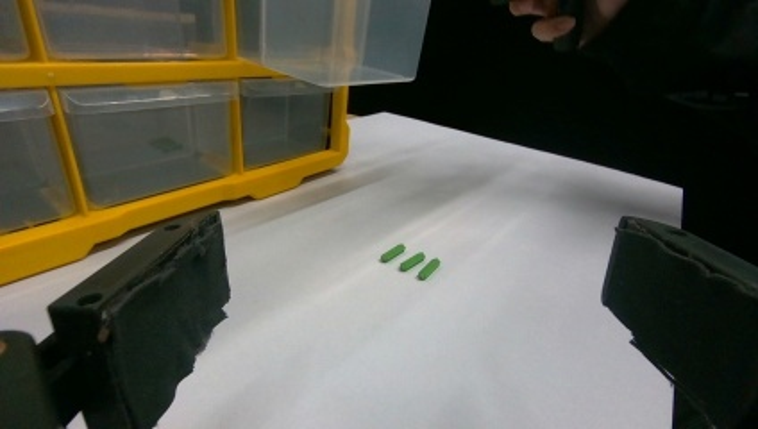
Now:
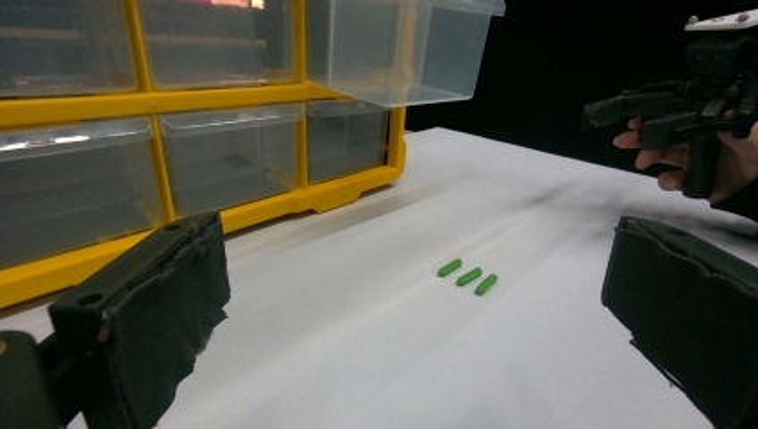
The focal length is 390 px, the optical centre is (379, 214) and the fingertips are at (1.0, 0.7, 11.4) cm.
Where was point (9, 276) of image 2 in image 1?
out of view
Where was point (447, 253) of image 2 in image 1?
[391, 238]
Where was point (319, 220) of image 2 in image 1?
[257, 207]
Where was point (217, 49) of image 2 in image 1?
[131, 17]
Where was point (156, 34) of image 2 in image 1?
[54, 2]
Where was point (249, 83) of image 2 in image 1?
[172, 56]
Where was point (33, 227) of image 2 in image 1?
out of view
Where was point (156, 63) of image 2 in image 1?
[53, 29]
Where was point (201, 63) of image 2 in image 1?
[111, 32]
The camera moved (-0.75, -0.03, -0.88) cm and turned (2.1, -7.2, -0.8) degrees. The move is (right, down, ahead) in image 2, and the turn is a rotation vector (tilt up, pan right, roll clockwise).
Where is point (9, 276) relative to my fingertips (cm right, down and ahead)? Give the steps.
Same point in image 1: out of view, so can't triangulate
Depth by eye ≈ 22.3 cm
Right of the camera ≈ -21.3 cm
Down from the camera ≈ 3.5 cm
From the fingertips = (right, down, depth) - fingertips = (-21.3, 3.5, 22.3) - (1.0, 0.7, 11.4) = (-22.3, 2.8, 10.9) cm
Between the fingers? no
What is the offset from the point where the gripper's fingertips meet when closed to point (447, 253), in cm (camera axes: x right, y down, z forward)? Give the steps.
Same point in image 1: (391, 238)
Lens distortion: small
Without the rotation = (391, 238) rotated by (-2.1, 7.2, 0.8) degrees = (440, 253)
Shift in x = 440 - 447 = -7 px, too small to triangulate
Depth by eye ≈ 32.7 cm
Right of the camera = (x - centre x) × depth / focal length = (447 - 379) × 32.7 / 390 = 5.7 cm
Down from the camera = (y - centre y) × depth / focal length = (253 - 214) × 32.7 / 390 = 3.3 cm
From the fingertips = (right, down, depth) - fingertips = (5.7, 3.3, 32.7) - (1.0, 0.7, 11.4) = (4.7, 2.6, 21.3) cm
Between the fingers? no
